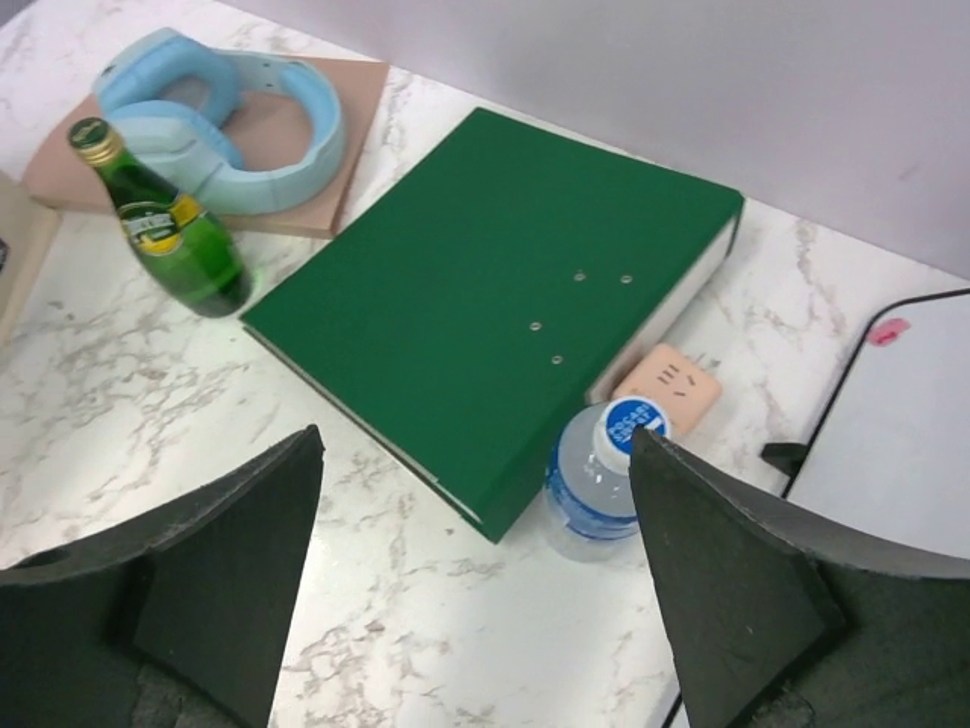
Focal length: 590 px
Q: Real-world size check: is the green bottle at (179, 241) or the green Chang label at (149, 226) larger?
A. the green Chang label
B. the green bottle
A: B. the green bottle
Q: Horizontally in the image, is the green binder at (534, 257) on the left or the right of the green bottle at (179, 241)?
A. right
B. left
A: A. right
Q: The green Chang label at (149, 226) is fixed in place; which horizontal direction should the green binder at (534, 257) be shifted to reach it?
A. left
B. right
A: A. left
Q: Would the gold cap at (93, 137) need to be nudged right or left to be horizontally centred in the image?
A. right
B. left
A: A. right
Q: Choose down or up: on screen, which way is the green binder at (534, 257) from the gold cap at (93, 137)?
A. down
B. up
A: A. down
